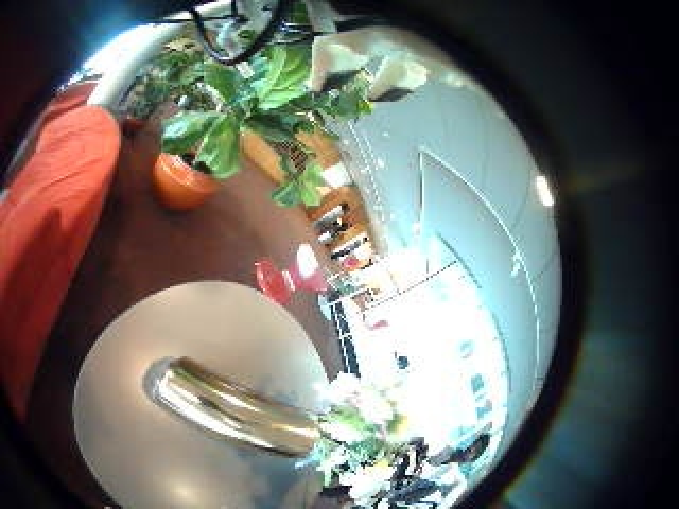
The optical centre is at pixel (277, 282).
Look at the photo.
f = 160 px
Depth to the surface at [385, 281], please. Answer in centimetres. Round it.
439 centimetres
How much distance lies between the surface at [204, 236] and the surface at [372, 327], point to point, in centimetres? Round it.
290 centimetres
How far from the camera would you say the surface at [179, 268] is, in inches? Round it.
46 inches
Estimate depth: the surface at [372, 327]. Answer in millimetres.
2474 millimetres
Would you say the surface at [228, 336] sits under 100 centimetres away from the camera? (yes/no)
yes
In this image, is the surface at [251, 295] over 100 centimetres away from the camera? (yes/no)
no
